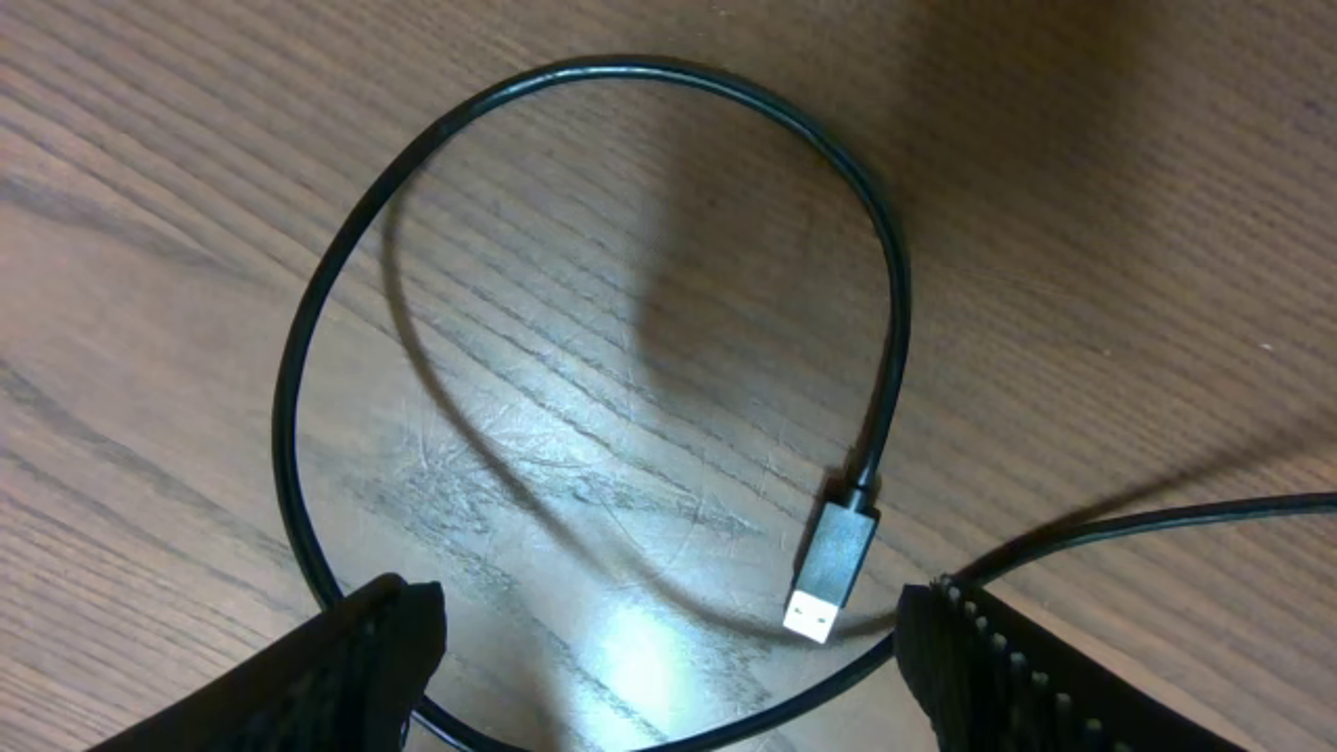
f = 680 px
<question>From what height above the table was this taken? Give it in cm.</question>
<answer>16.7</answer>
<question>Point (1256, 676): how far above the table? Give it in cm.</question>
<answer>0.0</answer>
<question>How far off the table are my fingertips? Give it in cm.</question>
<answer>8.1</answer>
